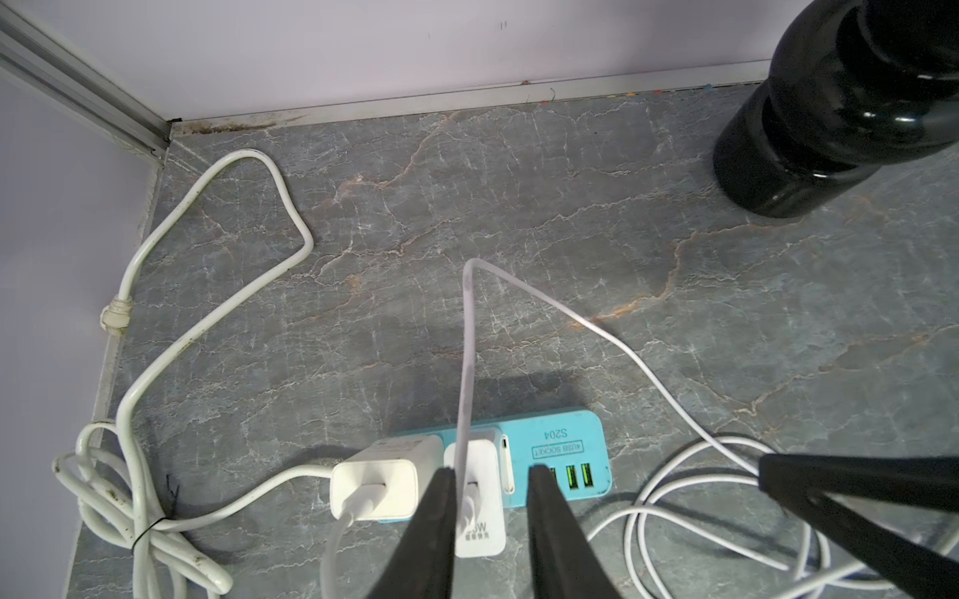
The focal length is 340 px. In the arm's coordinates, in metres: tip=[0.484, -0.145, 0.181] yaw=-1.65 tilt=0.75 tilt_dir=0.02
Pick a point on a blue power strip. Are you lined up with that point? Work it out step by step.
Blue power strip: pixel (565, 447)
Going straight down, the gripper lands at: (500, 440)
Offset right in the picture ≈ 0.041 m
Offset up in the picture ≈ -0.007 m
Picture right, in the arm's axes = (cos(yaw), sin(yaw)) = (cos(-1.65), sin(-1.65)) = (-0.079, -0.997)
Picture up, in the arm's axes = (-sin(yaw), cos(yaw)) = (0.997, -0.079)
Move = offset right * picture right + offset up * picture up = 0.041 * (-0.079, -0.997) + (-0.007) * (0.997, -0.079) = (-0.010, -0.040) m
Goal = tip + move = (0.484, -0.145) + (-0.010, -0.040) = (0.474, -0.185) m
Distance to move = sqrt((-0.010)^2 + (-0.040)^2) = 0.041 m
Lined up (within 0.02 m)? 0.041 >= 0.02, so no
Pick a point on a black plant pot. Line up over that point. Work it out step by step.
Black plant pot: pixel (830, 131)
Going straight down, the gripper lands at: (500, 440)
Offset right in the picture ≈ 0.189 m
Offset up in the picture ≈ 0.156 m
Picture right, in the arm's axes = (cos(yaw), sin(yaw)) = (cos(-1.65), sin(-1.65)) = (-0.079, -0.997)
Picture up, in the arm's axes = (-sin(yaw), cos(yaw)) = (0.997, -0.079)
Move = offset right * picture right + offset up * picture up = 0.189 * (-0.079, -0.997) + 0.156 * (0.997, -0.079) = (0.141, -0.201) m
Goal = tip + move = (0.484, -0.145) + (0.141, -0.201) = (0.625, -0.346) m
Distance to move = sqrt(0.141^2 + (-0.201)^2) = 0.246 m
Lined up before moving (within 0.02 m)? 0.246 >= 0.02, so no
